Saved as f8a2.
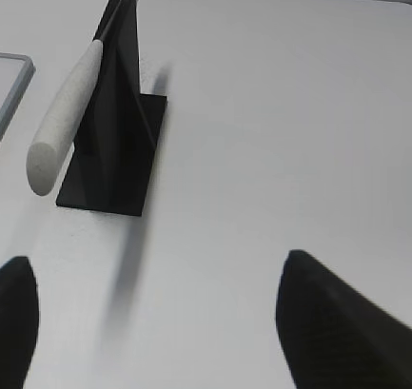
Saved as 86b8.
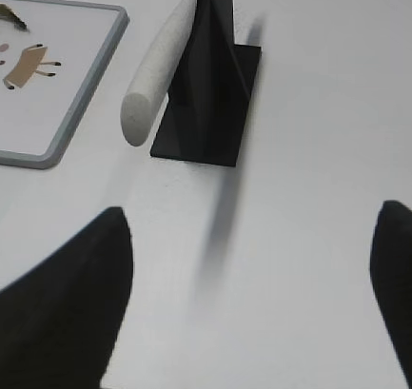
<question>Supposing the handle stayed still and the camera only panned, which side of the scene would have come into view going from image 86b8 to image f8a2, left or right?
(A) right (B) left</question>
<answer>A</answer>
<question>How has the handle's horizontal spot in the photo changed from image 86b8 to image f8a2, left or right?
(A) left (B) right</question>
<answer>A</answer>
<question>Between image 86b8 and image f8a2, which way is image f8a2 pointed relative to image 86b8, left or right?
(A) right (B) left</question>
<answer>A</answer>
